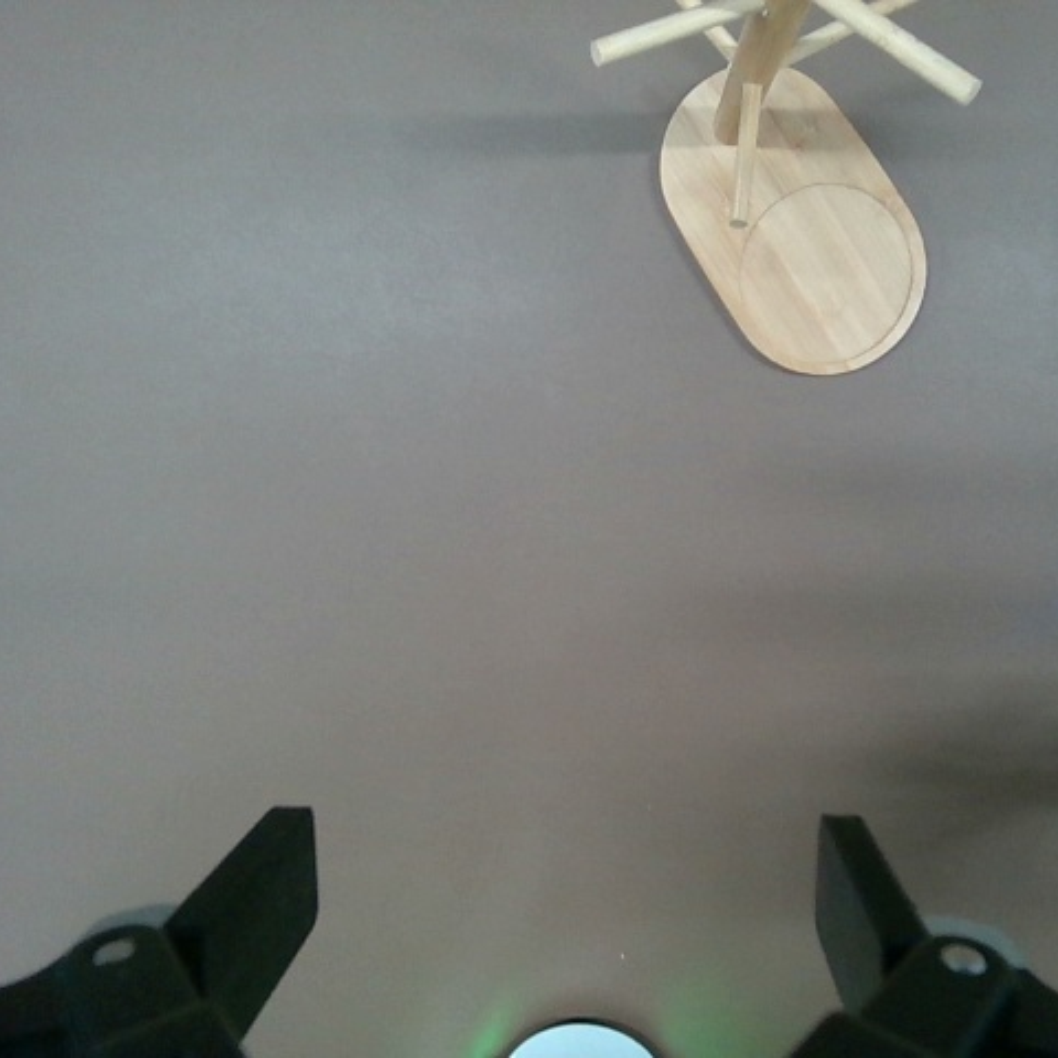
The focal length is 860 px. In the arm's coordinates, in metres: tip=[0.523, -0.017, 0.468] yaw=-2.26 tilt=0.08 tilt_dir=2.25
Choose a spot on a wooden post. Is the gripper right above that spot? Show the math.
Wooden post: at (770, 34)
Going straight down, the gripper lands at: (618, 517)
Offset right in the picture ≈ 0.078 m
Offset up in the picture ≈ 0.247 m
Picture right, in the arm's axes = (cos(yaw), sin(yaw)) = (cos(-2.26), sin(-2.26)) = (-0.636, -0.772)
Picture up, in the arm's axes = (-sin(yaw), cos(yaw)) = (0.772, -0.636)
Move = offset right * picture right + offset up * picture up = 0.078 * (-0.636, -0.772) + 0.247 * (0.772, -0.636) = (0.141, -0.217) m
Goal = tip + move = (0.523, -0.017) + (0.141, -0.217) = (0.664, -0.234) m
Distance to move = sqrt(0.141^2 + (-0.217)^2) = 0.259 m
Lined up (within 0.02 m)? 0.259 >= 0.02, so no
